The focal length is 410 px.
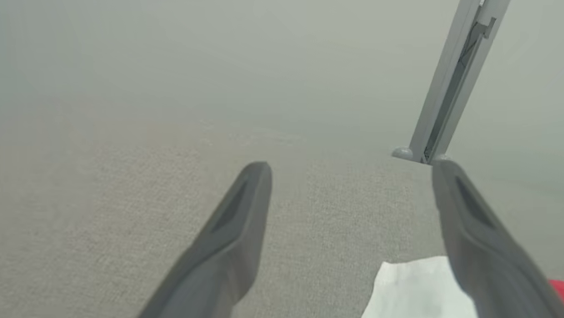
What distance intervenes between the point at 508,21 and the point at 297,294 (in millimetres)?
557

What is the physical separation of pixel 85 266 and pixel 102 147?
14.4 centimetres

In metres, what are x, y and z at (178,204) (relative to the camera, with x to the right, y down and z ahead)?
(-0.076, 0.033, 0.327)

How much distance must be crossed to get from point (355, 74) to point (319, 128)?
12.1cm

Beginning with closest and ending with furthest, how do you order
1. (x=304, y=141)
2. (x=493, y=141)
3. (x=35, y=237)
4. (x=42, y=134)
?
(x=35, y=237)
(x=42, y=134)
(x=304, y=141)
(x=493, y=141)

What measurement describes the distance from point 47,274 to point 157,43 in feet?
1.805

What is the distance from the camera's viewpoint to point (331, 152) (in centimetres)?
43.7

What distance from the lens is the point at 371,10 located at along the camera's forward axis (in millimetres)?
621

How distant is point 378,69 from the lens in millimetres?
665

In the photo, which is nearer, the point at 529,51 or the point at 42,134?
the point at 42,134

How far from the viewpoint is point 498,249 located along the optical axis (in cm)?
7.0

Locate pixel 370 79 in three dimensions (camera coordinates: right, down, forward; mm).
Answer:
(147, -134, 678)

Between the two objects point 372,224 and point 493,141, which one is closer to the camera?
point 372,224

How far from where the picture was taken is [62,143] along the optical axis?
38.3cm

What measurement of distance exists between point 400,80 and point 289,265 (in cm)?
47.4

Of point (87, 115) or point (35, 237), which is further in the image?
point (87, 115)

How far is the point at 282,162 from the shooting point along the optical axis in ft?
1.314

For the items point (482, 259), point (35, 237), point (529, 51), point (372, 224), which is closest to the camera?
point (482, 259)

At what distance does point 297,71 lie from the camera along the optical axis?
0.702 metres

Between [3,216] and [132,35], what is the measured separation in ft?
1.681

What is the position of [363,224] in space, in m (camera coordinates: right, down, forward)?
(0.065, 0.053, 0.327)

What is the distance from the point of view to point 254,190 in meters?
0.095

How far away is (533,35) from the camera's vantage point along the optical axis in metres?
0.582
